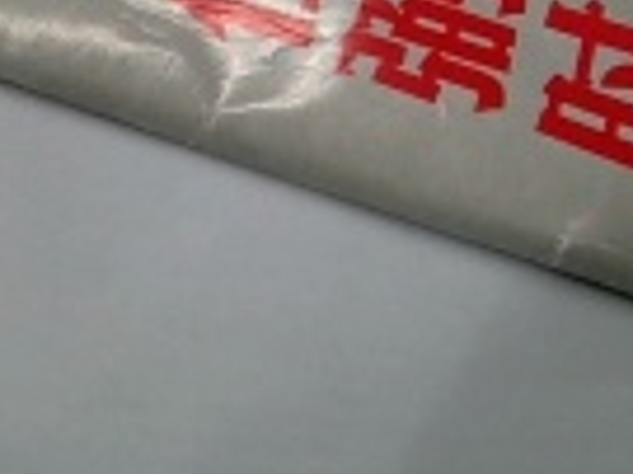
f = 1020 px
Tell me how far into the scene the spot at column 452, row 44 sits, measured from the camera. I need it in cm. The z-distance from the camera to the spot at column 452, row 44 is 10.8 cm.
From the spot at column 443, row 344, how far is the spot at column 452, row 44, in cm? The distance of the spot at column 443, row 344 from the spot at column 452, row 44 is about 3.1 cm.
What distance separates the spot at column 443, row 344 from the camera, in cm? Seen from the camera, the spot at column 443, row 344 lies at a depth of 10.0 cm.
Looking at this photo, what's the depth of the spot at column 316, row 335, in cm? Looking through the camera, the spot at column 316, row 335 is about 9.8 cm away.
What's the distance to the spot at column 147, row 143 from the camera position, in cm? Along the camera's viewing axis, the spot at column 147, row 143 is 10.2 cm out.
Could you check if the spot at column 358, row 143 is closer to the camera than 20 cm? yes
